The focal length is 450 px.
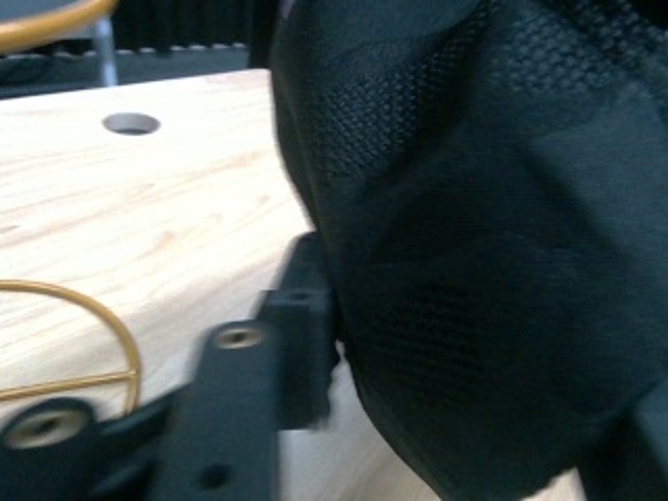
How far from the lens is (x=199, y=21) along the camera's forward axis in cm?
230.1

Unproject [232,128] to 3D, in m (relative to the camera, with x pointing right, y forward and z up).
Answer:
(-0.106, 0.485, 0.129)

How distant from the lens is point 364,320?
0.077m

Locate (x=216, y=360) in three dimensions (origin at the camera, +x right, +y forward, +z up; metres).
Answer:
(-0.017, 0.069, -0.016)

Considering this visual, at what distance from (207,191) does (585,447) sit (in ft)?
1.184

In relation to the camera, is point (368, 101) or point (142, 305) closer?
point (368, 101)

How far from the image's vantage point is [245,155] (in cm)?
44.6

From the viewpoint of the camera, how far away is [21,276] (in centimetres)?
28.0

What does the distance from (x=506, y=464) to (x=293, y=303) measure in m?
0.044

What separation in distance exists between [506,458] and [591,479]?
0.042ft

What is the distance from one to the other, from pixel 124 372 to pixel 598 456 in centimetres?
23.0

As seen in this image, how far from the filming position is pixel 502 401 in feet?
0.217

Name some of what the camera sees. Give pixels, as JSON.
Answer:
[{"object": "mesh fabric", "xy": [508, 239]}]

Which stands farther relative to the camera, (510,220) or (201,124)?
(201,124)

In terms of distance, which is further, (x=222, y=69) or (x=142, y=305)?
(x=222, y=69)

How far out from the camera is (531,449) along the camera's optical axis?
6.6 centimetres

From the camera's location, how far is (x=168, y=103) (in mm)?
502

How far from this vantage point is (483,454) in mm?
72
